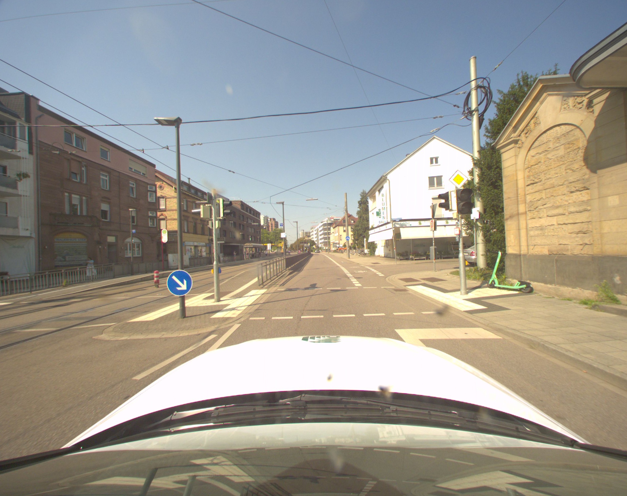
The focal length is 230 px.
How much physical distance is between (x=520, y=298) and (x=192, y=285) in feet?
26.6

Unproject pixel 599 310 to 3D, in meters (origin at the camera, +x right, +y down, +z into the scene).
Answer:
(5.52, 1.24, 4.60)

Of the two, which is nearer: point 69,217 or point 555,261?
point 555,261

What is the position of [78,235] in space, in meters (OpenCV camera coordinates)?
(-22.34, -1.02, 21.94)

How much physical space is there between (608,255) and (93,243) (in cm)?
3242

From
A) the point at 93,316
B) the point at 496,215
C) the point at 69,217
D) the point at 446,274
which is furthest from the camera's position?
the point at 69,217

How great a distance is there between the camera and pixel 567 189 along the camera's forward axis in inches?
217

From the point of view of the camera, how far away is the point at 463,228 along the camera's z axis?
10.7 m

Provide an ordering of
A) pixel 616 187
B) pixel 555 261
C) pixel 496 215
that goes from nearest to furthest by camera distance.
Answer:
pixel 616 187 < pixel 555 261 < pixel 496 215

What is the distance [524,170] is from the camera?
260 inches

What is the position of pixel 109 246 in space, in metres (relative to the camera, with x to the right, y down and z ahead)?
(-23.97, 0.00, 26.99)

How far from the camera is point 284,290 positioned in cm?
869

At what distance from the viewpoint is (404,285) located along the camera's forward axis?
9436 mm

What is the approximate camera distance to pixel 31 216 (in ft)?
62.5

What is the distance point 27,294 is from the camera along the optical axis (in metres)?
10.8

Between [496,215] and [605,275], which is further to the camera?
[496,215]

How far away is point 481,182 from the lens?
30.5ft

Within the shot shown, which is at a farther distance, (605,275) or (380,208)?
(380,208)

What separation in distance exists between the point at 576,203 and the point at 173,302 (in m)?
9.54

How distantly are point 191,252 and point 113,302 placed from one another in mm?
38434

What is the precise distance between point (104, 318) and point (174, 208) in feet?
127

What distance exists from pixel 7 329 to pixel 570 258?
13453 millimetres

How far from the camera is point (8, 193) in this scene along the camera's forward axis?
16.3 m
